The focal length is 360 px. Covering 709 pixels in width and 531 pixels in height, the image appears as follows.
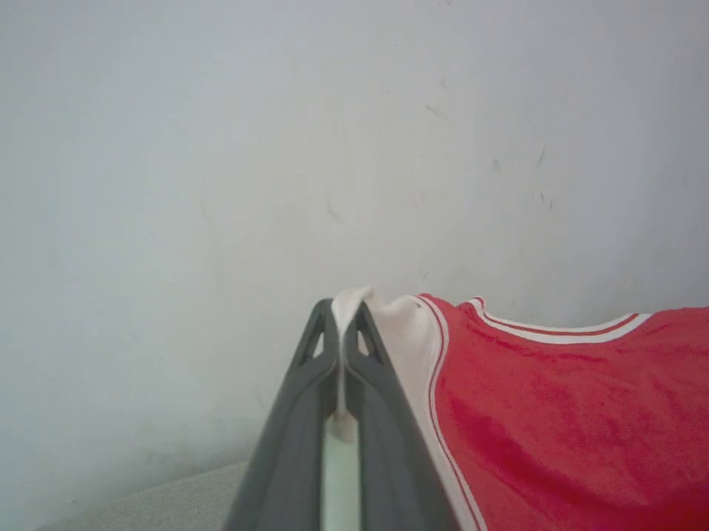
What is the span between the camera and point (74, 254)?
333 millimetres

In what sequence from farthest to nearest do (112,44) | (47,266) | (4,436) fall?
(4,436) > (47,266) > (112,44)

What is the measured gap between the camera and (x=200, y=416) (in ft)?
1.53

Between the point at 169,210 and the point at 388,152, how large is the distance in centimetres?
21.5

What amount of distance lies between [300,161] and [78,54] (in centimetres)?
18.7

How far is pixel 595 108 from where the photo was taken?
394mm

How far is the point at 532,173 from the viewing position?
1.359ft

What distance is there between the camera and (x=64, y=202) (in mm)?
309

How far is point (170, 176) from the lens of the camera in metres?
0.32

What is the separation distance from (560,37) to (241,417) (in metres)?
0.57

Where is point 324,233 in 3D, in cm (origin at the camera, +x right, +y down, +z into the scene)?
(-3.2, -3.3, 38.6)

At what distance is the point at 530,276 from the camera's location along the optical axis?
1.617 feet

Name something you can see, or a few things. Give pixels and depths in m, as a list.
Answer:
- pale wall (178, 148): 0.312 m

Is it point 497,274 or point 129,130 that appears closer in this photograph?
point 129,130

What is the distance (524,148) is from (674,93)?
205mm

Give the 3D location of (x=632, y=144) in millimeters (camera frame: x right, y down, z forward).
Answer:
(337, -146, 430)

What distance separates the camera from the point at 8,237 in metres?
0.31

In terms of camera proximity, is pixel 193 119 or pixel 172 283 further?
pixel 172 283
